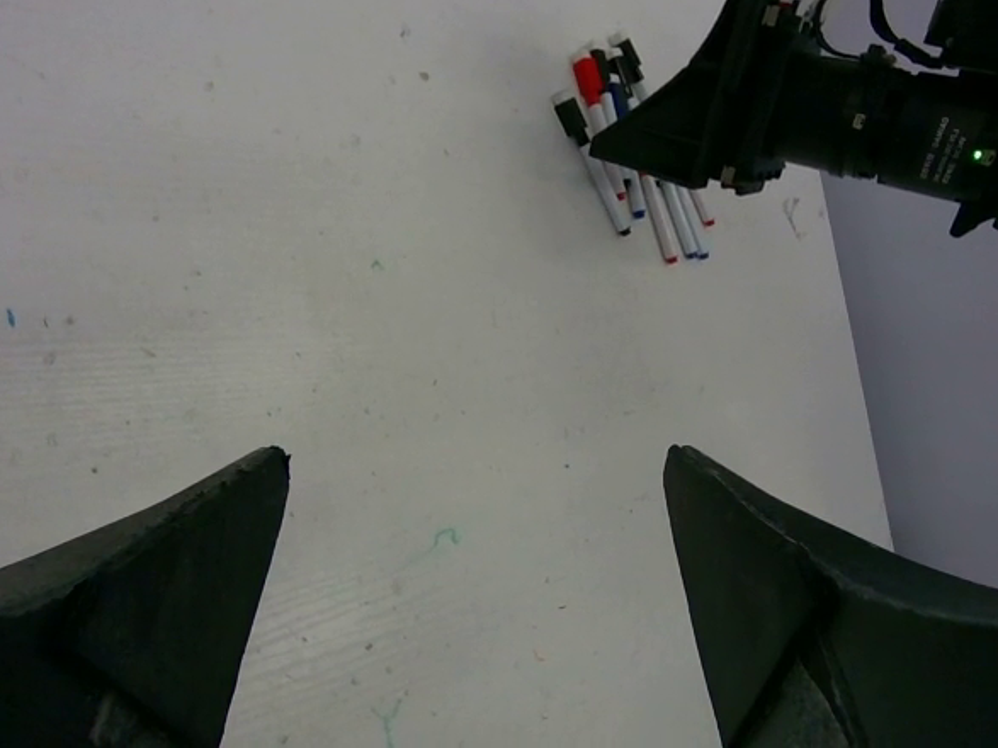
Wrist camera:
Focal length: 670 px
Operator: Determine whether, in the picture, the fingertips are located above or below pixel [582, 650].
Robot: Above.
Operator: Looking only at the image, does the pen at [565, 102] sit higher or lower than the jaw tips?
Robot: Higher.
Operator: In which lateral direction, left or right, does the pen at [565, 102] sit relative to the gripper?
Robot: Right.
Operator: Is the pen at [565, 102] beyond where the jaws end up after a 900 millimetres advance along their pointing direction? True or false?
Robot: False.
